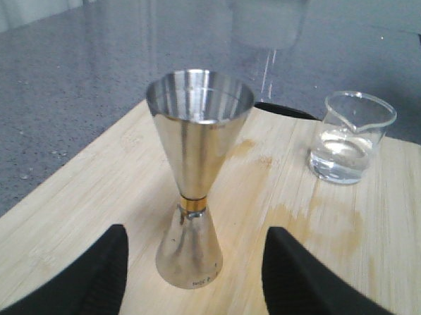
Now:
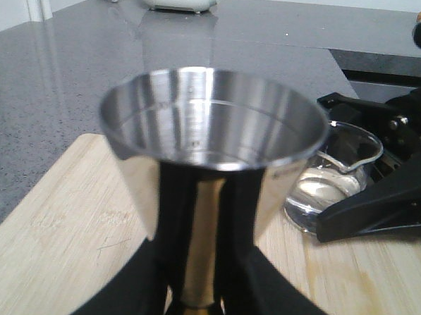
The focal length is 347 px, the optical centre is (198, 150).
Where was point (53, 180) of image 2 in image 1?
[139, 112]
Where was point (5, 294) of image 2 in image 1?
[100, 174]
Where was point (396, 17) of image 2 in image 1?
out of view
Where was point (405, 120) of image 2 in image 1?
out of view
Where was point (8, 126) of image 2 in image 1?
[112, 72]
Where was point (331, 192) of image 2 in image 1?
[349, 150]
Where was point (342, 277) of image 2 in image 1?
[337, 211]
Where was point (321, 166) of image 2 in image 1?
[347, 129]
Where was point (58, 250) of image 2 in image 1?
[135, 156]
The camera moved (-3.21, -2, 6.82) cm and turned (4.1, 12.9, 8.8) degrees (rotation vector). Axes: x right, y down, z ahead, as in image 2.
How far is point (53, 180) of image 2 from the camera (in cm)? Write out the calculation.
Same point in image 1: (139, 112)
Lens distortion: small
Corrected for the turn = (139, 112) rotated by (-4.1, -12.9, -8.8) degrees = (51, 152)
Disparity in y = 152 - 180 = -28 px
Pixels from centre = 152 - 150 = 2 px
Depth = (focal length × move down - pixels from centre × move ahead) / disparity = (347 × (-2) - 2 × 6.82) / (-28) = (-694 - 13.64) / (-28) = -707.64 / (-28) = 25.3 cm
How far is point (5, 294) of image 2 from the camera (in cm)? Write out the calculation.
Same point in image 1: (100, 174)
Lens distortion: small
Corrected for the turn = (100, 174) rotated by (-4.1, -12.9, -8.8) degrees = (15, 225)
Disparity in y = 225 - 294 = -69 px
Pixels from centre = 225 - 150 = 75 px
Depth = (focal length × move down - pixels from centre × move ahead) / disparity = (347 × (-2) - 75 × 6.82) / (-69) = (-694 - 511.5) / (-69) = -1205.5 / (-69) = 17.5 cm
